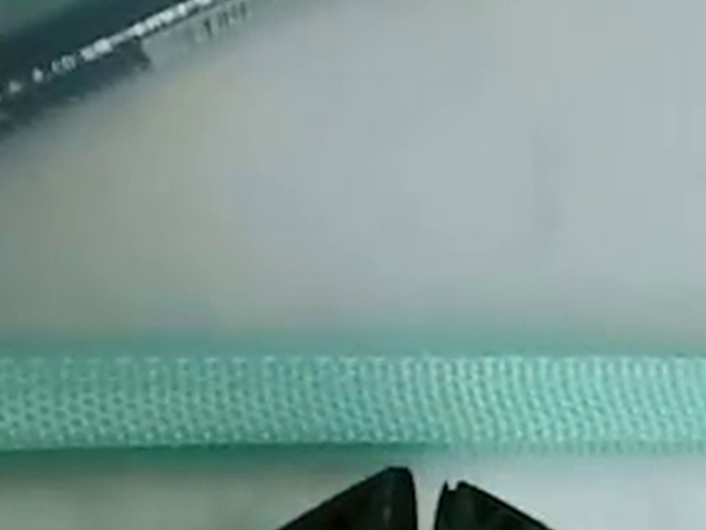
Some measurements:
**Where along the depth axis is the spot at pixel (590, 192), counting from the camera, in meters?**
Maybe 0.159 meters.

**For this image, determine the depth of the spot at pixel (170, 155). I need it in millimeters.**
Somewhere near 158 millimeters.

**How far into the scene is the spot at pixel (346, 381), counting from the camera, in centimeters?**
Close to 13.8 centimeters.

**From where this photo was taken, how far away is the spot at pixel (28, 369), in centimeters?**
I'd say 13.7 centimeters.

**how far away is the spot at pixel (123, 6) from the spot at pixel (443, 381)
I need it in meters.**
Just about 0.066 meters.

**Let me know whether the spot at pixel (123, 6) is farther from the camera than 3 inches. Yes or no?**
Yes

